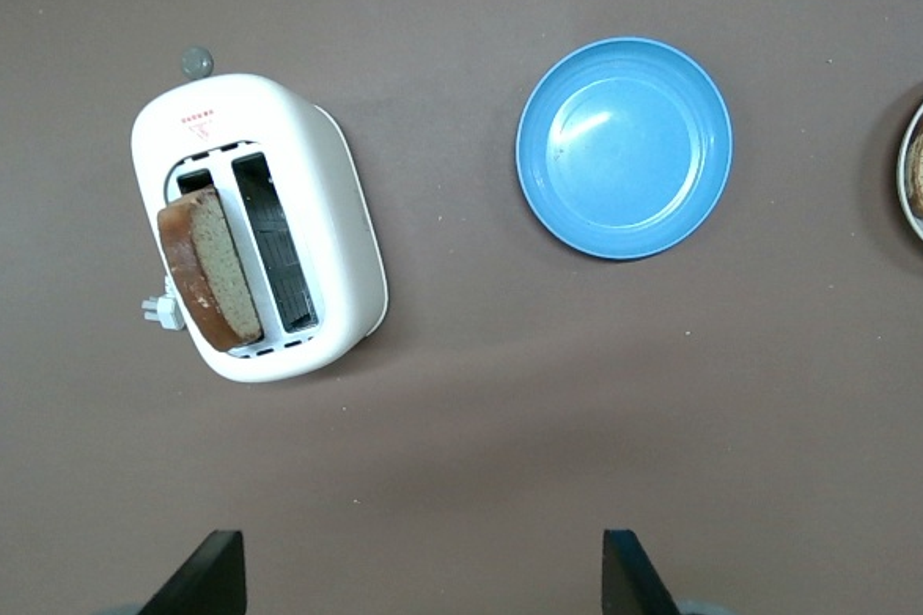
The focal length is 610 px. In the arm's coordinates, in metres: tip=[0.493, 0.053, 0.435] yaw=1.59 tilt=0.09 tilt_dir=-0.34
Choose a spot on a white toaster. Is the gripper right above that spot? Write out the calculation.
White toaster: at (326, 243)
Where the gripper would land: (467, 299)
Gap right in the picture ≈ -0.097 m
Gap up in the picture ≈ 0.067 m
Picture right, in the arm's axes = (cos(yaw), sin(yaw)) = (cos(1.59), sin(1.59)) = (-0.019, 1.000)
Picture up, in the arm's axes = (-sin(yaw), cos(yaw)) = (-1.000, -0.019)
Move = gap right × picture right + gap up × picture up = -0.097 × (-0.019, 1.000) + 0.067 × (-1.000, -0.019) = (-0.065, -0.098) m
Goal = tip + move = (0.493, 0.053) + (-0.065, -0.098) = (0.428, -0.045) m
Distance to move = √((-0.065)² + (-0.098)²) = 0.118 m
Lined up (within 0.02 m)? 0.118 ≥ 0.02, so no
